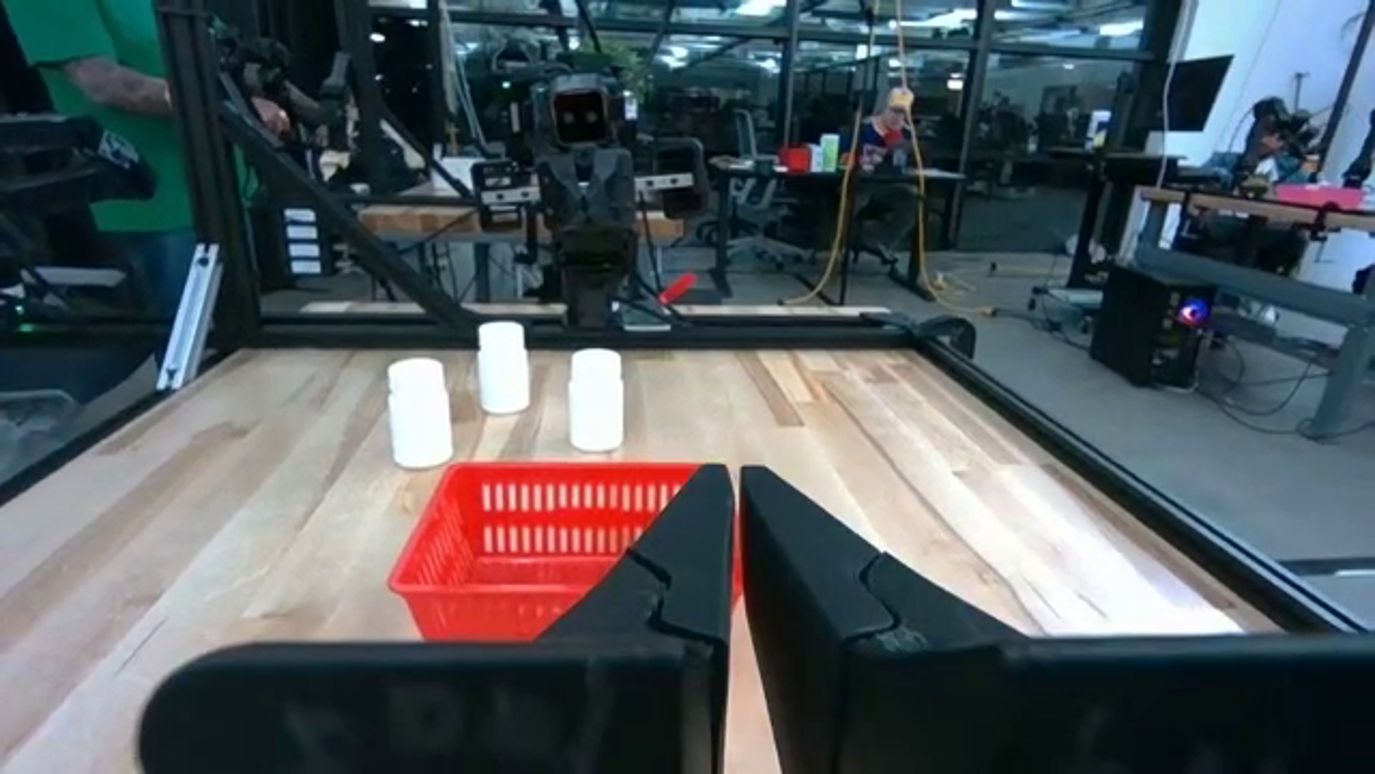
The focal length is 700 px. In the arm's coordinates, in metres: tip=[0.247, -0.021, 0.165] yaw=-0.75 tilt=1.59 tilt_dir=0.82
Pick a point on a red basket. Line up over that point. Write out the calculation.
Red basket: pixel (527, 527)
Spot straight below the gripper: below the picture
Gap right in the picture ≈ -0.095 m
Gap up in the picture ≈ 0.241 m
Picture right, in the arm's axes = (cos(yaw), sin(yaw)) = (cos(-0.75), sin(-0.75)) = (0.732, -0.682)
Picture up, in the arm's axes = (-sin(yaw), cos(yaw)) = (0.682, 0.732)
Move = gap right × picture right + gap up × picture up = -0.095 × (0.732, -0.682) + 0.241 × (0.682, 0.732) = (0.095, 0.241) m
Target = tip + move = (0.247, -0.021) + (0.095, 0.241) = (0.342, 0.220) m
Distance to move = √(0.095² + 0.241²) = 0.259 m
Lined up to begin with (within 0.02 m)? 0.259 ≥ 0.02, so no
